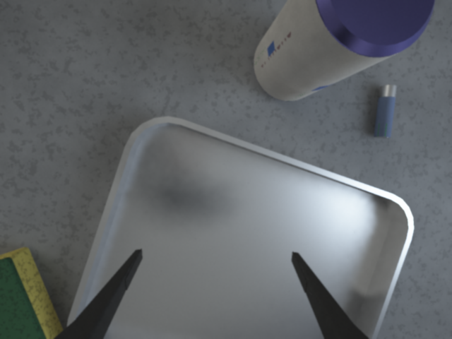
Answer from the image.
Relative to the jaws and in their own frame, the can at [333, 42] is 0.059 m to the right, 0.115 m up and 0.009 m forward.
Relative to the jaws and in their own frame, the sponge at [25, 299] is 0.149 m to the left, 0.061 m down and 0.033 m forward.
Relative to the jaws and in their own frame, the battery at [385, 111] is 0.160 m to the right, 0.074 m up and 0.120 m forward.
